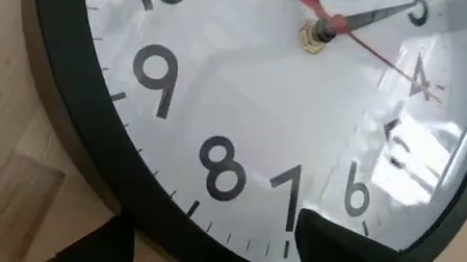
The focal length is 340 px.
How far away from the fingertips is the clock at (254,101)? 5.8 cm
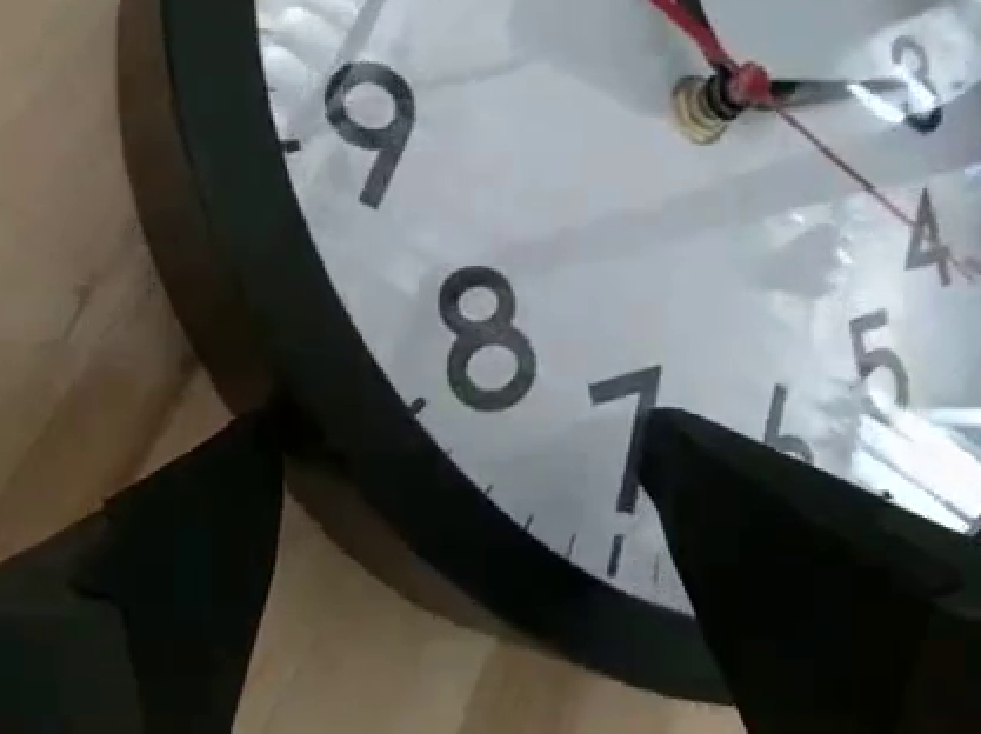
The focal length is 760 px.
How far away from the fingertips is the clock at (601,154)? 6.4 cm
